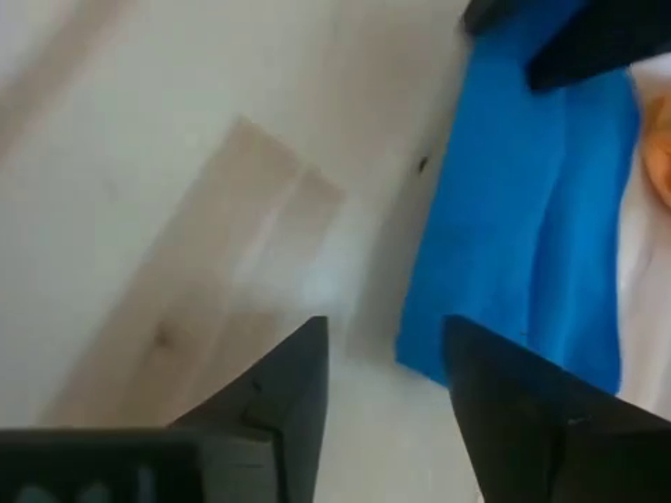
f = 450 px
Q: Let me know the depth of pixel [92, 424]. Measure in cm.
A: Approximately 10.1 cm.
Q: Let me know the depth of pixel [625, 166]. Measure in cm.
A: Approximately 18.1 cm.
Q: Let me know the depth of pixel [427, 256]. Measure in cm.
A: Approximately 14.2 cm.
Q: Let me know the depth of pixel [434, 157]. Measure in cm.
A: Approximately 15.3 cm.
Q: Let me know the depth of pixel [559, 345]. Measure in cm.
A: Approximately 16.1 cm.
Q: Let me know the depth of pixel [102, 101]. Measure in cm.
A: Approximately 10.6 cm.
